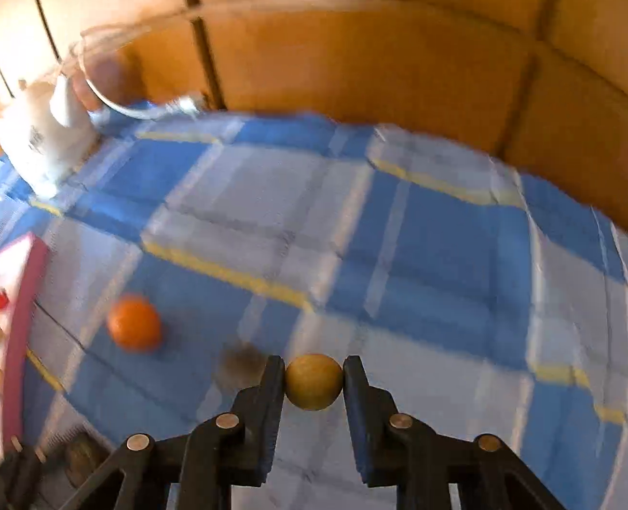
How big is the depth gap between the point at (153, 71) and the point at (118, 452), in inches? 11.4
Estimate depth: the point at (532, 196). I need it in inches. 10.2
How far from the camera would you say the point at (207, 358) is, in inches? 7.3
